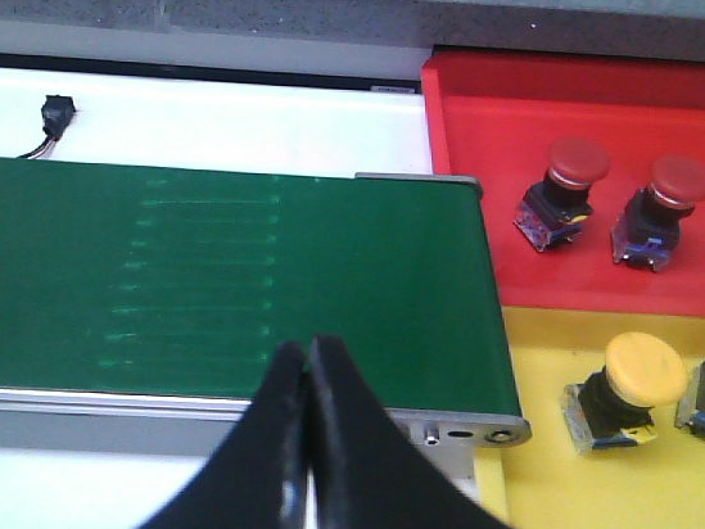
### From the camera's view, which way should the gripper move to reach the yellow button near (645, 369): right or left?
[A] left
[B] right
B

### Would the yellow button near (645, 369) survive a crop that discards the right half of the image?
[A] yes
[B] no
B

